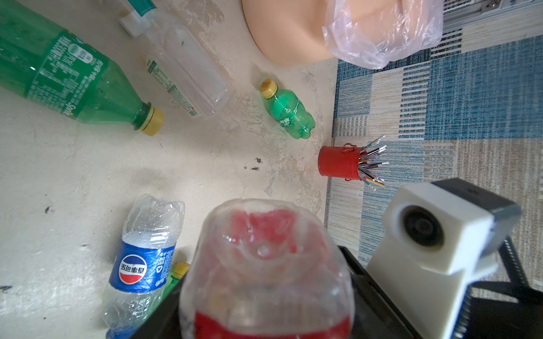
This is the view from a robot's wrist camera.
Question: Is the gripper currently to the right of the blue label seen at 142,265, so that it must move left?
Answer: yes

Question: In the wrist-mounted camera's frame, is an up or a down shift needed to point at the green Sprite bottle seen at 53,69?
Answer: up

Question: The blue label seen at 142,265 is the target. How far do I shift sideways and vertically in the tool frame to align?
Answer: left 4.7 in, then down 3.3 in

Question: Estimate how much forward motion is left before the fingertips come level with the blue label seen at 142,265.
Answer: 2.7 in

